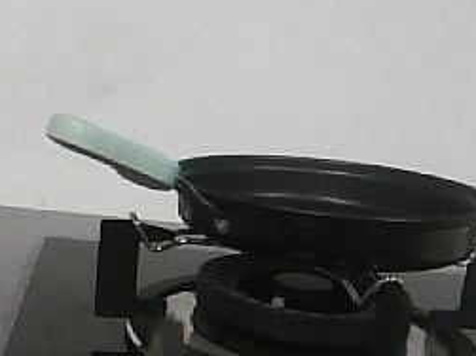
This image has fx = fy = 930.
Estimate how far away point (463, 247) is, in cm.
42.2
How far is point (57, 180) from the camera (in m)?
0.742
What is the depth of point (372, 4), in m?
0.708
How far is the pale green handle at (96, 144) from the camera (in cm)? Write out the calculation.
Physical span ~ 6.8 cm
Edge pixels: (48, 121), (177, 182)
Span in pixels = sqrt((177 - 48)**2 + (182 - 121)**2) = 143 px
Depth = focal length * physical span / span in pixels = 930 * 6.8 / 143 = 44.2 cm
